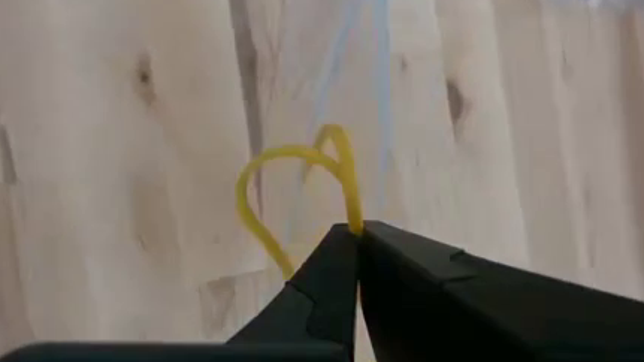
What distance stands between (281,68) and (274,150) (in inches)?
1.86

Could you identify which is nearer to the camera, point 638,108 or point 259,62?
point 259,62

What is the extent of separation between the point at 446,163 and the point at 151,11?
0.195 metres

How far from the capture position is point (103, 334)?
24.2cm

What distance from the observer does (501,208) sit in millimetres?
323

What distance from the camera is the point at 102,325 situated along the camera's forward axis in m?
0.241

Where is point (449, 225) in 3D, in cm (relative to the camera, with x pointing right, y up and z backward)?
(8.0, -2.7, -30.9)

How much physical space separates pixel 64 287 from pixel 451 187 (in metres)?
0.227

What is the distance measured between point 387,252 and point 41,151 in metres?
0.211

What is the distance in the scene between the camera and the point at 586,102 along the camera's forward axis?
35.0 centimetres

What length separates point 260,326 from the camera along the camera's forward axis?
5.9 centimetres

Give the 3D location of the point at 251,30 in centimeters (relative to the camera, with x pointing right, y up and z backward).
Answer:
(-4.0, 8.4, -26.7)

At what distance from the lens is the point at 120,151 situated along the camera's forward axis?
244mm

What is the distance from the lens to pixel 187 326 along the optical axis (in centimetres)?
25.5

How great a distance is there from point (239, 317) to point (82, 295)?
0.080 metres

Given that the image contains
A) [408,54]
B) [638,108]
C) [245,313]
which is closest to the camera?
[245,313]

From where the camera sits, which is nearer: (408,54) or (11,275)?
(11,275)

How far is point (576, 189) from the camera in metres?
0.345

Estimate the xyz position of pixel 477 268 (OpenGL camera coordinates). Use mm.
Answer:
(22, -12, -71)

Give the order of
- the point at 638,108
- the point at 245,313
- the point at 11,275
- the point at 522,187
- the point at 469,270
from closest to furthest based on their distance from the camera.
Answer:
1. the point at 469,270
2. the point at 11,275
3. the point at 245,313
4. the point at 522,187
5. the point at 638,108

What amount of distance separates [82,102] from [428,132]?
7.82 inches

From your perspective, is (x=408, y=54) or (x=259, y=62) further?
(x=408, y=54)

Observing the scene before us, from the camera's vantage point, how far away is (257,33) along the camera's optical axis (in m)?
0.268
